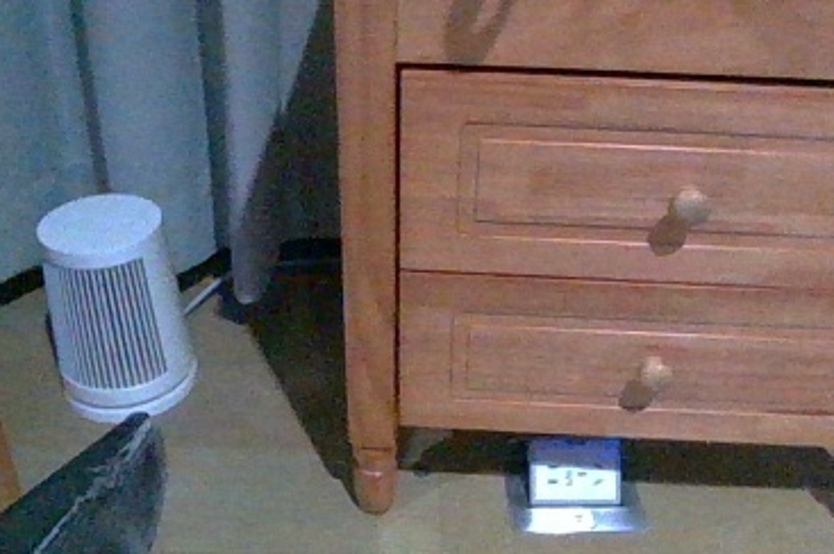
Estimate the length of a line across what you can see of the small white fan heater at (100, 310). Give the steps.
Physical size ≈ 12.0 cm
Endpoints: (53, 322), (178, 292)
Size in pixels = √((178 − 53)² + (322 − 292)²) = 129 px
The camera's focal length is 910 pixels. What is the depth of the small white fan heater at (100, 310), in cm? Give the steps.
Depth = focal length × physical size ÷ size in pixels = 910 × 12.0 ÷ 129 = 84.7 cm
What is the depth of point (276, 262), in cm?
101.8
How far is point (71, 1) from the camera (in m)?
0.876
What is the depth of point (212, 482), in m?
0.823
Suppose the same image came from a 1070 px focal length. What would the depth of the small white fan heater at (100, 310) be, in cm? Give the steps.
Depth = focal length × physical size ÷ size in pixels = 1070 × 12.0 ÷ 129 = 99.5 cm
